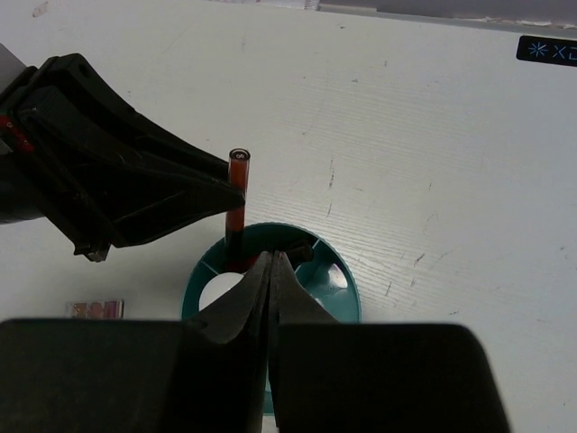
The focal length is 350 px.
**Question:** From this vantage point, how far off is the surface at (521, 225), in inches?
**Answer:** The surface at (521, 225) sits about 13.8 inches away.

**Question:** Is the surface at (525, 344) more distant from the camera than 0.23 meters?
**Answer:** Yep.

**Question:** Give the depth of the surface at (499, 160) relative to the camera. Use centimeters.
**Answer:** Around 37.1 centimeters.

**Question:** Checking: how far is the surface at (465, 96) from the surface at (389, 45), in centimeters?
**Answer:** 11.5 centimeters

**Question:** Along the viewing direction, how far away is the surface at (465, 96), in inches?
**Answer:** Close to 15.6 inches.

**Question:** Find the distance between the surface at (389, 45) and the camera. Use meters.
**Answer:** The camera is 0.435 meters from the surface at (389, 45).

